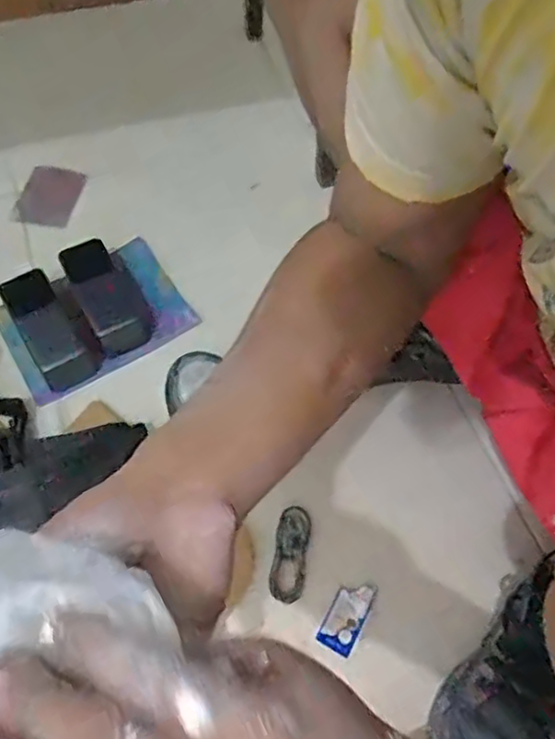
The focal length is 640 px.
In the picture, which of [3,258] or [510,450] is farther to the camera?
[3,258]

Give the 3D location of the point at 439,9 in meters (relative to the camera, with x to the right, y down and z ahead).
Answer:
(0.064, -0.143, 0.257)

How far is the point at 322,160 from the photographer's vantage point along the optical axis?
0.85 meters

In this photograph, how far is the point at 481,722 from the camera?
0.52 meters

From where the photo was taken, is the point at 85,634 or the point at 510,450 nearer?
the point at 85,634

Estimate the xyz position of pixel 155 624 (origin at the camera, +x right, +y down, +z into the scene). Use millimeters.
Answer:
(-45, 93, 232)

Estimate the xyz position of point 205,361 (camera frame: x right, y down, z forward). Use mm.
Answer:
(-69, -8, 610)

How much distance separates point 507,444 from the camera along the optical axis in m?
0.53

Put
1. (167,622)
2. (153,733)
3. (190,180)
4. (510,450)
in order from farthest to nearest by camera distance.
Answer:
(190,180), (510,450), (167,622), (153,733)

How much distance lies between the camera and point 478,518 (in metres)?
0.66

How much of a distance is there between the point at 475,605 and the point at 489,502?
0.10m

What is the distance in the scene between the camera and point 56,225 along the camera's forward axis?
0.84m

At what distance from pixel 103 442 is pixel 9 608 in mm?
416

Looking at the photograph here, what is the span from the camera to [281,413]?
0.34 m

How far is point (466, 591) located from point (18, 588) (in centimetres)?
49.8

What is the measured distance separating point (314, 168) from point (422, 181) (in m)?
0.56

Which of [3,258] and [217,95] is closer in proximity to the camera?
[3,258]

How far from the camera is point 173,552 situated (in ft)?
0.90

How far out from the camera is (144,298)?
0.75 meters

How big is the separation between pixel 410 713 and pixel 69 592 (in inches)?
17.02

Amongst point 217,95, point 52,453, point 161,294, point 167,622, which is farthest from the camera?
point 217,95

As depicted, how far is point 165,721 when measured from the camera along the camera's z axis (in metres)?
0.20

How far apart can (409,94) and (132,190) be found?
634 mm
